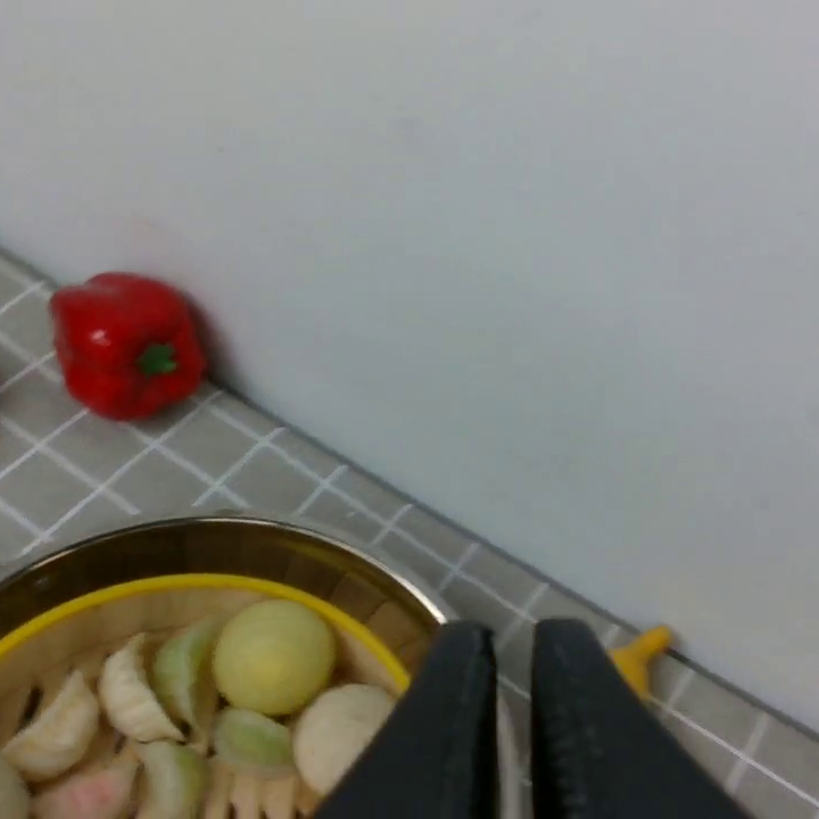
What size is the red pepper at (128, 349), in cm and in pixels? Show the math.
Actual size ≈ 8.4 cm
Opposite edges: (106, 273), (147, 415)
Size in pixels = √((147 - 106)² + (415 - 273)²) = 148 px
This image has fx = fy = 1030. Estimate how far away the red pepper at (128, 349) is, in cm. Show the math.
Depth = focal length × actual size / size in pixels = 1030 × 8.4 / 148 = 58.5 cm
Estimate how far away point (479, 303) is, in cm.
47.7
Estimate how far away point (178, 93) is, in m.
0.476
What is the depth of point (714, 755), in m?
0.561
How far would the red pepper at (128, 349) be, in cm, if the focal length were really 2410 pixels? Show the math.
Depth = focal length × actual size / size in pixels = 2410 × 8.4 / 148 = 136.8 cm
